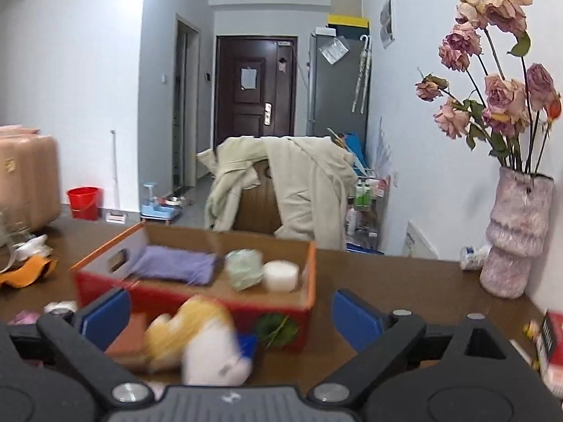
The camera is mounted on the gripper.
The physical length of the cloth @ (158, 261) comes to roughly 0.132 m.
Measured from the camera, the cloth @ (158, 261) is 0.567 m away.
